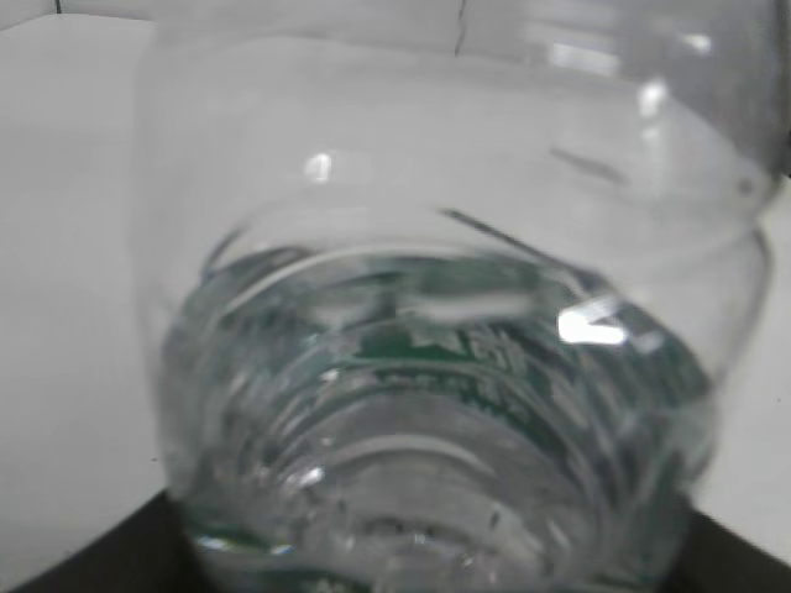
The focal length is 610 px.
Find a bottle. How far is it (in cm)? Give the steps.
Pixel: (451, 260)
Opposite edges: (140, 296), (763, 296)
Span in pixels = 763 - 140 = 623 px
True span ≈ 26.9 cm
Depth = focal length × true span / span in pixels = 610 × 26.9 / 623 = 26.3 cm
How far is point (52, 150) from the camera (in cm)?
33.0
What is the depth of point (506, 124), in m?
0.46
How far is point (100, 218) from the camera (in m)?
0.28
